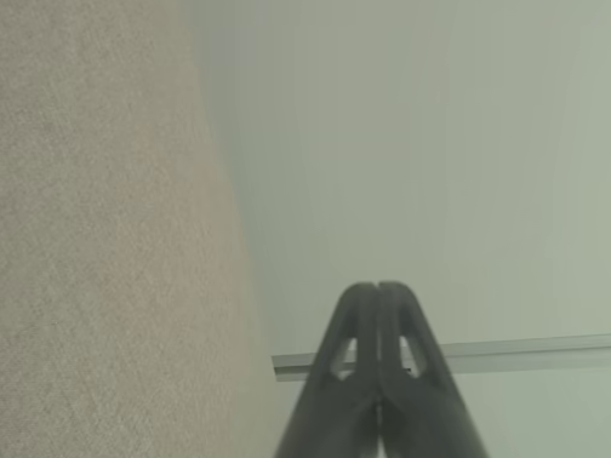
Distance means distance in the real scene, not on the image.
<question>Measure pixel (525, 408) to pixel (319, 137), straight line.</question>
<answer>62.3 centimeters.</answer>
<question>Measure pixel (101, 81) to pixel (172, 450), straight line.</question>
<answer>19.3 centimeters.</answer>
<question>Measure pixel (55, 261) to pixel (594, 110), straight line.</question>
<answer>71.9 centimeters.</answer>
<question>Would you say pixel (525, 408) or pixel (55, 261) is farther from the camera?</question>
<answer>Pixel (525, 408).</answer>
